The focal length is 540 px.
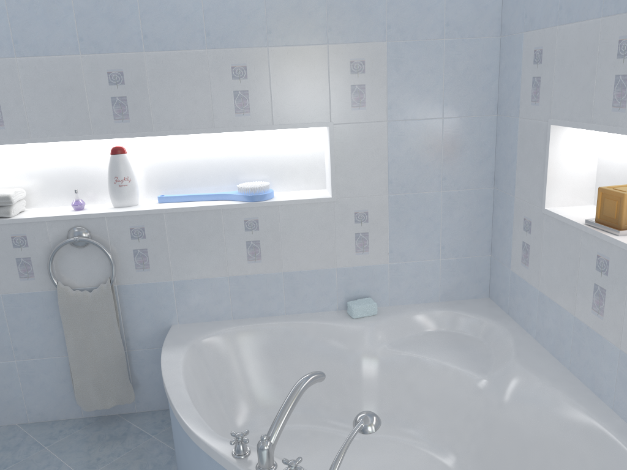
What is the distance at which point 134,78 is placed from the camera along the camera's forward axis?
7.38 ft

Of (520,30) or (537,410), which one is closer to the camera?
(537,410)

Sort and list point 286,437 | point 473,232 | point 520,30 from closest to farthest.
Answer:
point 520,30 < point 286,437 < point 473,232

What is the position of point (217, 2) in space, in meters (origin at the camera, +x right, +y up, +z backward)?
(-0.39, 0.95, -2.20)

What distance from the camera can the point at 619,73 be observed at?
5.27 ft

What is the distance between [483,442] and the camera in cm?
205

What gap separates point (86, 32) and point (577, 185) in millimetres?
2026

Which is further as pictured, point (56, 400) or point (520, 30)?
point (56, 400)

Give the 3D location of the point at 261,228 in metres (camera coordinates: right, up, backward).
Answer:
(-0.24, 0.03, -2.47)

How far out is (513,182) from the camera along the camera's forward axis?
2338mm

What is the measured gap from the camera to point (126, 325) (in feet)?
8.31

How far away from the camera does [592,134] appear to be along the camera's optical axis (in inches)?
79.6

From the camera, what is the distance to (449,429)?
2.22 meters

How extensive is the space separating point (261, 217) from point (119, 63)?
2.86ft

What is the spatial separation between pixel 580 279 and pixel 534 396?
447mm

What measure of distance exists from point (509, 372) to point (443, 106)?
3.80 ft

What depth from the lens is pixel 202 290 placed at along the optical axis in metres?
2.53

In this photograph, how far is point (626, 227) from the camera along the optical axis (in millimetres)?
1719

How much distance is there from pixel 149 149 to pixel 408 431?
1.71 m

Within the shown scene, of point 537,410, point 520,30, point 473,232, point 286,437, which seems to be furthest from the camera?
point 473,232

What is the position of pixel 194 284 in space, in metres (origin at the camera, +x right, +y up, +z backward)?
(-0.55, -0.23, -2.51)

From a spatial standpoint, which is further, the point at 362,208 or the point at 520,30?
the point at 362,208

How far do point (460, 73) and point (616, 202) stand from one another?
95 centimetres
